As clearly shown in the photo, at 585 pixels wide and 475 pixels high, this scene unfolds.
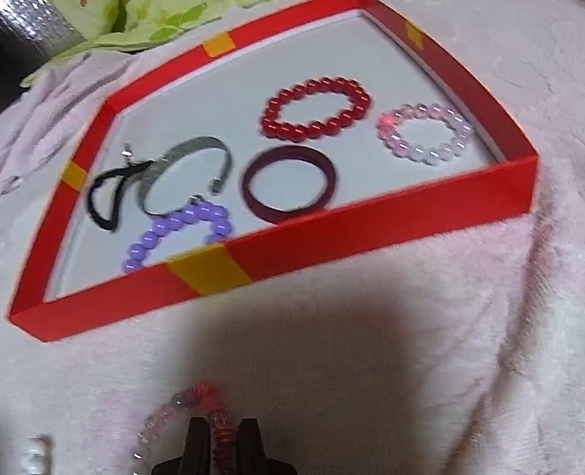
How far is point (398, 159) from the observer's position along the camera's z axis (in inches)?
7.08

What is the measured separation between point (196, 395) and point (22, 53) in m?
1.126

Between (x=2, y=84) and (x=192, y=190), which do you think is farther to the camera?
(x=2, y=84)

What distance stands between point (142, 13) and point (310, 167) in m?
0.698

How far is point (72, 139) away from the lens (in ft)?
1.580

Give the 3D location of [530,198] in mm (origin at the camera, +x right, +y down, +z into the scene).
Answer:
(96, -21, 137)

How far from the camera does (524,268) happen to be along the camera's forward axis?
13.0cm

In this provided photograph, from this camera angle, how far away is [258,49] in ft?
1.071

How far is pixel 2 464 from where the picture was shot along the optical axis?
150 millimetres

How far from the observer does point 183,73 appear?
342 millimetres

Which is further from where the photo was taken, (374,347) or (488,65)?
(488,65)

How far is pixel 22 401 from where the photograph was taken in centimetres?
17.5

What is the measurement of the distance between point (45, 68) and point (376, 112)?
0.711 metres

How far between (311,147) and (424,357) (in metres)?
0.124

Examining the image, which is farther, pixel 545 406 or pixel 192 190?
pixel 192 190

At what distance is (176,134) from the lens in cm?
27.4

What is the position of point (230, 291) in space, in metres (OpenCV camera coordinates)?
(-0.026, 0.023, 0.165)
